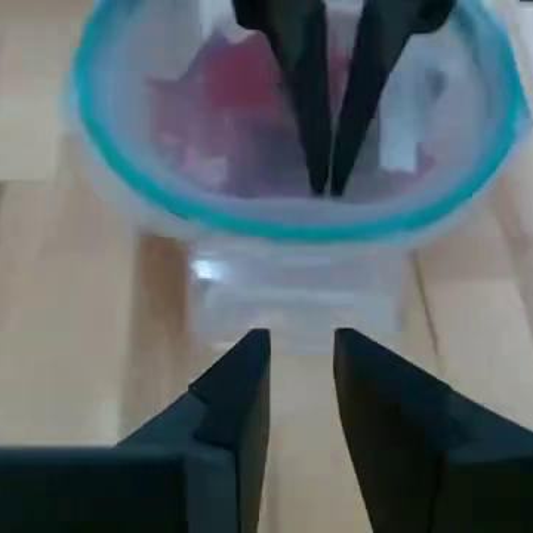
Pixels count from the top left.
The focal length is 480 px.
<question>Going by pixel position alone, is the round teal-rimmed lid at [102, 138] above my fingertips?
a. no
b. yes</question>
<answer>b</answer>
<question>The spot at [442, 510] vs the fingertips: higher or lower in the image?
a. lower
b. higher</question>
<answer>a</answer>
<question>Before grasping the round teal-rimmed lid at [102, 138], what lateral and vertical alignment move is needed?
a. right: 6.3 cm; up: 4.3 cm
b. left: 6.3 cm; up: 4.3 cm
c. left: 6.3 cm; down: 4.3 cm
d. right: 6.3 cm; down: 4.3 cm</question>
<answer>b</answer>
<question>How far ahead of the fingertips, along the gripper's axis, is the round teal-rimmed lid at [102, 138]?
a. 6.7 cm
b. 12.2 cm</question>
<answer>a</answer>
